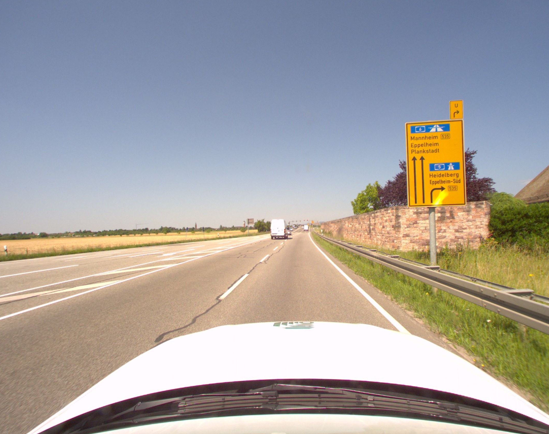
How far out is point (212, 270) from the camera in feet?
30.4

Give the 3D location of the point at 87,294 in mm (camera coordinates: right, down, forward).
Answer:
(-4345, 1804, 6058)

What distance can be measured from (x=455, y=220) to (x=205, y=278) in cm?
1132

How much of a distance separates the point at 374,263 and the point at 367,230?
10.3 m

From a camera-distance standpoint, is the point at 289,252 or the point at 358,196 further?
the point at 358,196

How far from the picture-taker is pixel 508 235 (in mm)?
10329

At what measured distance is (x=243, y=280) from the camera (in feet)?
23.9

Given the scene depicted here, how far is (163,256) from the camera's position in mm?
14162

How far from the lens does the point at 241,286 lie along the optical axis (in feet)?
21.9

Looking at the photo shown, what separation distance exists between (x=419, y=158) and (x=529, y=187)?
24357 millimetres

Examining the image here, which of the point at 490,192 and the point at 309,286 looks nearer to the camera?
the point at 309,286

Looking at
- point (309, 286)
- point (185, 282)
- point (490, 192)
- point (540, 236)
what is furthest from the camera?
point (490, 192)

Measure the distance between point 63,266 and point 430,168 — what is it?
1504 centimetres

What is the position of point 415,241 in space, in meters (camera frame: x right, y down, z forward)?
(7.02, 1.19, 11.86)

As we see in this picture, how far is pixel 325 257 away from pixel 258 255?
3807mm

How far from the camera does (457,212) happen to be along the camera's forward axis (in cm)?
1121

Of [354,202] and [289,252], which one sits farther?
[354,202]

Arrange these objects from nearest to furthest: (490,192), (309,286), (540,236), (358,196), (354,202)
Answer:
1. (309,286)
2. (540,236)
3. (490,192)
4. (358,196)
5. (354,202)

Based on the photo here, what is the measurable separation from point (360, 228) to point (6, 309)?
59.3 ft

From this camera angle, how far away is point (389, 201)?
1882 centimetres

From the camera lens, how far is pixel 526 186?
23.3 metres

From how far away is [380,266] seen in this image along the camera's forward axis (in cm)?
730

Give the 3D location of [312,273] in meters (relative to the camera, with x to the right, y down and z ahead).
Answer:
(1.29, 1.85, 8.19)
